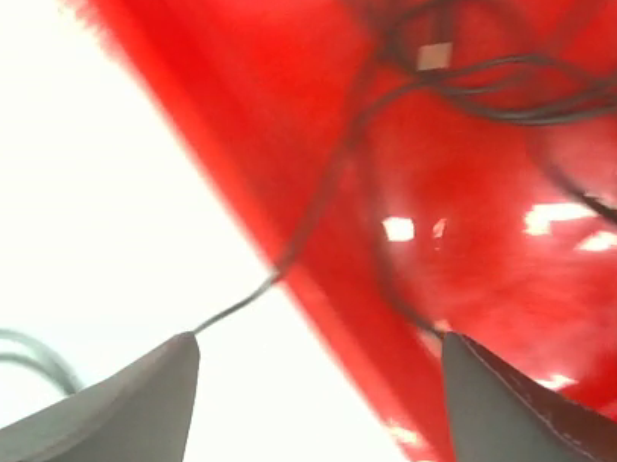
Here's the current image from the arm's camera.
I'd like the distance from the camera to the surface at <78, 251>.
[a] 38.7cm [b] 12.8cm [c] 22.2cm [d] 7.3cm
a
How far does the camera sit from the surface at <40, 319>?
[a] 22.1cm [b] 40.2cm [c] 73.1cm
b
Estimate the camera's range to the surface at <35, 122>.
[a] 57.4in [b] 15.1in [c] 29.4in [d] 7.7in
b
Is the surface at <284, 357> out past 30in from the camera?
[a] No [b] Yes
a
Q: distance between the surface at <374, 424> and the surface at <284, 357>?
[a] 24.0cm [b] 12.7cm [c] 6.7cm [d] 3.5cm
c
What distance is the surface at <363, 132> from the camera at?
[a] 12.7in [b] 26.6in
a
